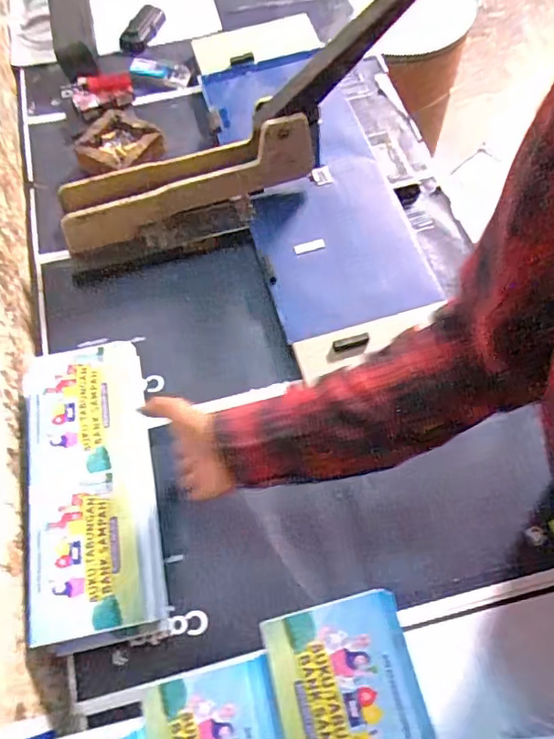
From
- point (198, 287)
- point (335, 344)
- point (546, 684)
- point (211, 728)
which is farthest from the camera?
point (198, 287)

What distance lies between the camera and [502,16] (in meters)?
2.313

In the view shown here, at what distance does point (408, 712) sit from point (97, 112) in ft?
2.951

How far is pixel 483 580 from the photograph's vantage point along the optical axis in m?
0.584

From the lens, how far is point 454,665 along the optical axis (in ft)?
1.803

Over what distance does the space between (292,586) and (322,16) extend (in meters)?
1.020

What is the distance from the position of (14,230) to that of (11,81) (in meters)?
0.368

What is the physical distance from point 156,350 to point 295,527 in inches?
11.29

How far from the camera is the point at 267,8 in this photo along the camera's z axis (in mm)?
982

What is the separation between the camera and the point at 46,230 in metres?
0.837

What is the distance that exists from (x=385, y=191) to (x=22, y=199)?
1.757 ft

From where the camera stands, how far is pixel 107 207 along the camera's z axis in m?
0.705

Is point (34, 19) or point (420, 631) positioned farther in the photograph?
point (34, 19)

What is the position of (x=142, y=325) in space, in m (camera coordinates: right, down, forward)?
(-0.181, -0.059, 0.739)

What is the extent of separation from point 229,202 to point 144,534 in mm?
448

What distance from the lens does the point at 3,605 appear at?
0.512 metres

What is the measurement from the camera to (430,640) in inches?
22.08

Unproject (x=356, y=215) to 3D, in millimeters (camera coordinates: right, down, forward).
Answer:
(113, -220, 785)

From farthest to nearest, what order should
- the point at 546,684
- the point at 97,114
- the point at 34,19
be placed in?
the point at 34,19 → the point at 97,114 → the point at 546,684

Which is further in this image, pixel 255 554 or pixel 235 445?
pixel 255 554

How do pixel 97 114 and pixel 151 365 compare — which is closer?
pixel 151 365

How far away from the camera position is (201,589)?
59.2cm

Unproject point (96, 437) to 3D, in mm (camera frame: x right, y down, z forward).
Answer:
(-198, 75, 604)
